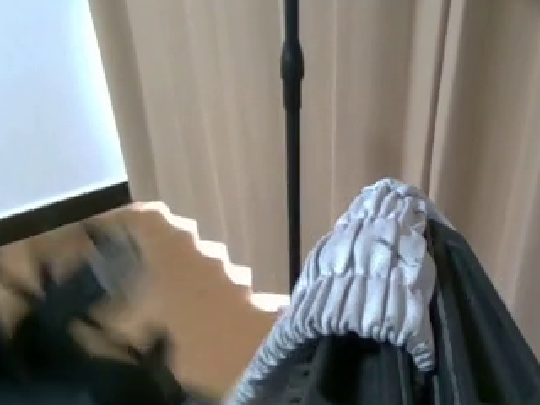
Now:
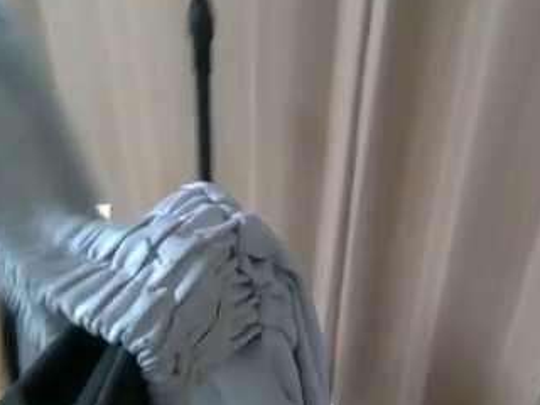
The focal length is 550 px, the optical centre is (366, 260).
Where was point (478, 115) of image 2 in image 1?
out of view
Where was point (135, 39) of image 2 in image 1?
[226, 71]
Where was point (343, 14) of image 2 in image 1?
[420, 44]
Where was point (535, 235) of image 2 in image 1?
out of view
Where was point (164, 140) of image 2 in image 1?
[250, 161]
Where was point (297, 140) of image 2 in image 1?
[377, 161]
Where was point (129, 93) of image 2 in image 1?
[219, 119]
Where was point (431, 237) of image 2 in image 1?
[505, 249]
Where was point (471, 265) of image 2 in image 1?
out of view
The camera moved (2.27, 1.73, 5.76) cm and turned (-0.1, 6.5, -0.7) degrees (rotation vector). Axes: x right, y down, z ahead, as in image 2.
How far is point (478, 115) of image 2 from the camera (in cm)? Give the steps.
Match in image 1: out of view, so can't triangulate
Estimated depth ~ 67.7 cm
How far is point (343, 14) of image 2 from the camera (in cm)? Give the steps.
Match in image 1: (420, 44)
Lens distortion: small
With the camera's turn undone = (420, 44) rotated by (0.1, -6.5, 0.7) degrees = (360, 44)
Disparity in y = 44 - 14 = 30 px
Pixels from centre = 44 - 260 = -216 px
Depth = (focal length * move down - pixels from centre * move ahead) / disparity = (550 * 1.73 - (-216) * 5.76) / 30 = (951.5 - (-1244.16)) / 30 = 2195.66 / 30 = 73.2 cm
